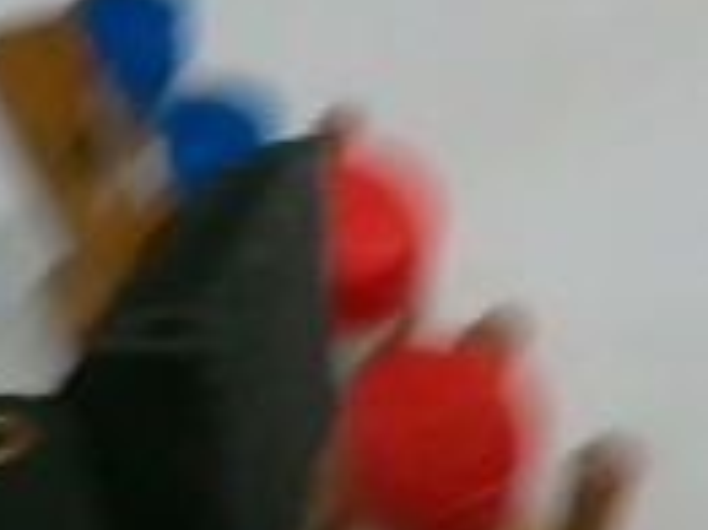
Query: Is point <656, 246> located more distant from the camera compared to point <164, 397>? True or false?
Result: true
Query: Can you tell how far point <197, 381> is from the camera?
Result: 73 mm
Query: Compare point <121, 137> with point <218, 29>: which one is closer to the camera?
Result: point <121, 137>
